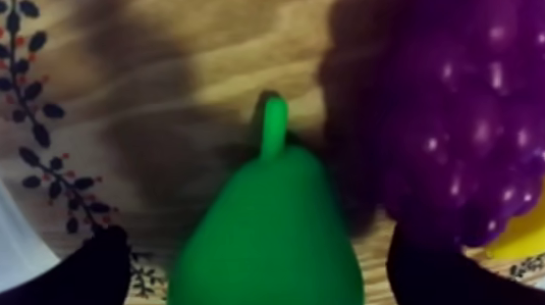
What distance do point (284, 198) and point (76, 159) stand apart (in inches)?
2.90

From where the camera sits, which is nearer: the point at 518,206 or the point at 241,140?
the point at 518,206

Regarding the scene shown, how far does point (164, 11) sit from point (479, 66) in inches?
3.66

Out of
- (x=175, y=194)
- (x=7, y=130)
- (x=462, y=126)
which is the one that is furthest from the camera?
(x=175, y=194)

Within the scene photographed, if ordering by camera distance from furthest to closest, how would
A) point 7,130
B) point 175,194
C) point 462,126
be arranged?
point 175,194 → point 7,130 → point 462,126

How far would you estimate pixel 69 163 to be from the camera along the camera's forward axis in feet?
0.416

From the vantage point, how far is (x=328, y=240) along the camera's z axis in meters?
0.117

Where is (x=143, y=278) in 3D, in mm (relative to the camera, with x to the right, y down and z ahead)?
(-55, 54, 156)

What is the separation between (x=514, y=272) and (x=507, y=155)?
5.77 inches

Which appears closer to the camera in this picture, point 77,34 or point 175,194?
point 77,34

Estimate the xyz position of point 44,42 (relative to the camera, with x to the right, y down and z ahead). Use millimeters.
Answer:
(-71, -35, 105)

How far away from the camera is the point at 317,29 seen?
127mm

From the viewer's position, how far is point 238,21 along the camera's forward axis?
0.122 m

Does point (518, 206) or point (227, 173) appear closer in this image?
point (518, 206)

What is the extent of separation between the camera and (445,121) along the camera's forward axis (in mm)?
94

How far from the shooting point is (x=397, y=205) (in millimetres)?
110

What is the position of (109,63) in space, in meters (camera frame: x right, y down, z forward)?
(-0.052, -0.029, 0.117)

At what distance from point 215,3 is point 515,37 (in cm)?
9.0

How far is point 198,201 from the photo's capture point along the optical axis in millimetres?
148

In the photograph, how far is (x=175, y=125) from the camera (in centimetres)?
13.3

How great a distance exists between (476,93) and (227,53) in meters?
0.077

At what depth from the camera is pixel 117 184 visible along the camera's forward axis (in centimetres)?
13.6

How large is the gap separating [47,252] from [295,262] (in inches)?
4.69
